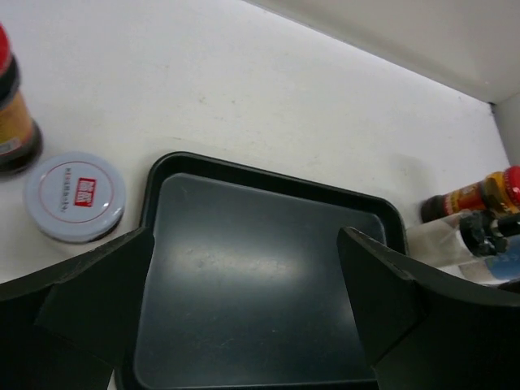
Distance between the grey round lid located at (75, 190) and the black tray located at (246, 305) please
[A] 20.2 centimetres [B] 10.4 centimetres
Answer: [A]
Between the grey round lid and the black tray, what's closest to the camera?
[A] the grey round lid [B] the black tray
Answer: [A]
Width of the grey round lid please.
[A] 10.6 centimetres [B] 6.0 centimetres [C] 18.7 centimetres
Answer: [B]
